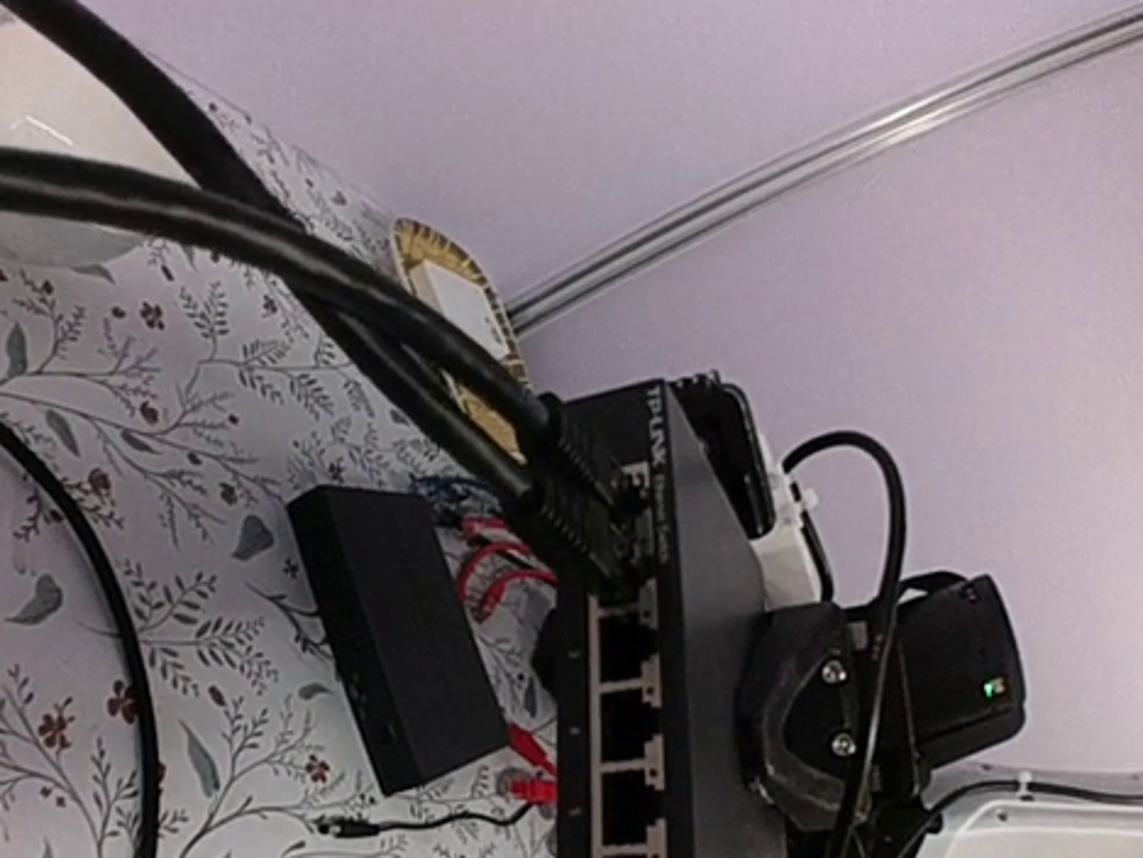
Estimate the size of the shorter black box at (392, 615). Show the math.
Real size: about 15.5 cm
Edge pixels: (347, 490), (448, 771)
Size in the image = sqrt((448 - 347)^2 + (771 - 490)^2) = 299 px
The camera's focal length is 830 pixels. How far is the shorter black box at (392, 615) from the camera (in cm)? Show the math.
Depth = focal length * real size / size in the image = 830 * 15.5 / 299 = 43.0 cm
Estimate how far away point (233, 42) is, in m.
0.475
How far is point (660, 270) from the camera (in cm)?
86.9
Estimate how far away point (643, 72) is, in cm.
62.8
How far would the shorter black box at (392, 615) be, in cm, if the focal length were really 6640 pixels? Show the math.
Depth = focal length * real size / size in the image = 6640 * 15.5 / 299 = 344.2 cm
